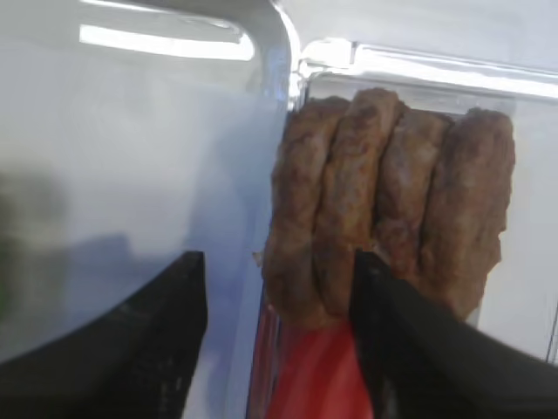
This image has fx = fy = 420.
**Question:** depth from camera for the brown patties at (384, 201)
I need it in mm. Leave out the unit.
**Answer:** 145

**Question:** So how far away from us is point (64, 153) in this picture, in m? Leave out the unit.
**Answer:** 0.180

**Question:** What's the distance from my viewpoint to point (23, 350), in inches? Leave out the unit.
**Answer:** 7.4

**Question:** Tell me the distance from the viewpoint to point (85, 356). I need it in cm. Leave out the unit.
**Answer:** 6.5

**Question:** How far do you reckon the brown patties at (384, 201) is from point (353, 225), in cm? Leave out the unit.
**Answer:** 1.6

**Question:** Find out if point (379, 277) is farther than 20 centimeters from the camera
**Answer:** no

